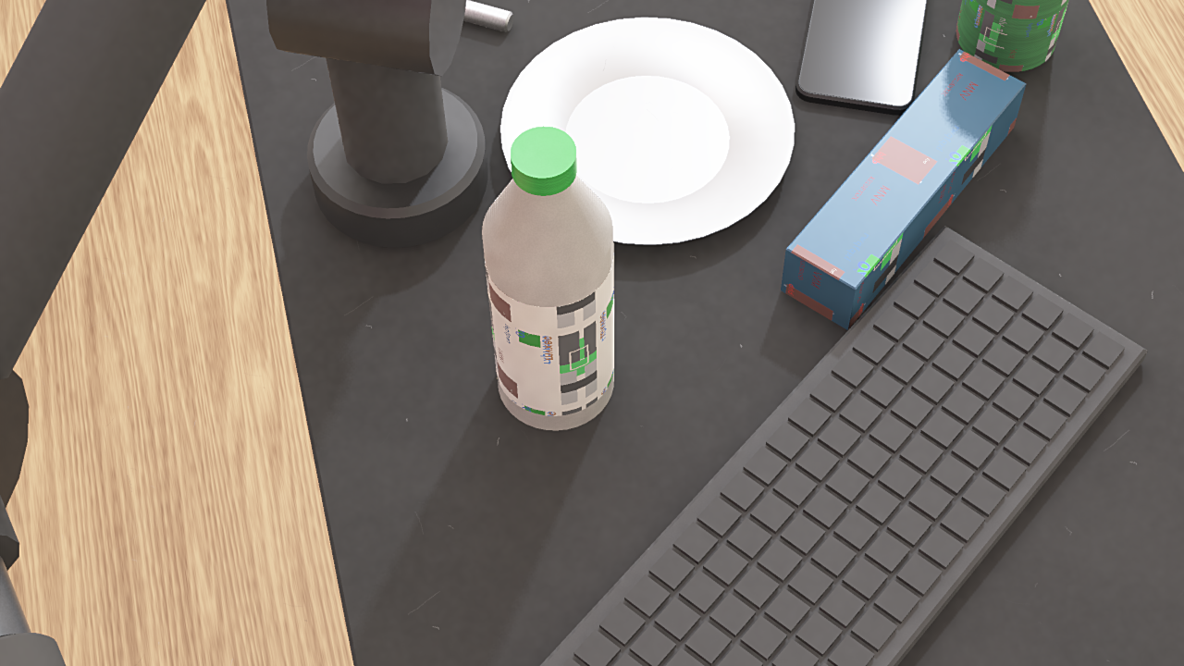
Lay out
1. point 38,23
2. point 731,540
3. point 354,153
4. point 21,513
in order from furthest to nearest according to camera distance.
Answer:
point 21,513
point 354,153
point 731,540
point 38,23

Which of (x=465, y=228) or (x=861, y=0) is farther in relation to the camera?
(x=861, y=0)

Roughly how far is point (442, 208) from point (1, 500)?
0.317m

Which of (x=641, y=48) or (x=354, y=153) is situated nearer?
(x=354, y=153)

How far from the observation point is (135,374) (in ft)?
6.041

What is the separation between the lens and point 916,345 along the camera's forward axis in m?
0.968

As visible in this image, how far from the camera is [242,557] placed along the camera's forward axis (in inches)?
67.96

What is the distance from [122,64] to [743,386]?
1.238 feet

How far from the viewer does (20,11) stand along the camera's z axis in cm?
211.9

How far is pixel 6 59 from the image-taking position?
2.078m

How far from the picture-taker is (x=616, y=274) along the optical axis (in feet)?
3.335

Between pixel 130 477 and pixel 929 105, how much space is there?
1020 mm

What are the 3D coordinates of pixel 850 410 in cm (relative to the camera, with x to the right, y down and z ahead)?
(13.4, 4.0, 94.6)

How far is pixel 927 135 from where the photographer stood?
1017 mm

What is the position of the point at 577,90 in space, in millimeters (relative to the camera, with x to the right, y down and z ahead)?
(-9, -144, 1082)

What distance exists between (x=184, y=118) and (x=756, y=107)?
1110 mm

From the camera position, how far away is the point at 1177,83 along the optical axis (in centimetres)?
203.6
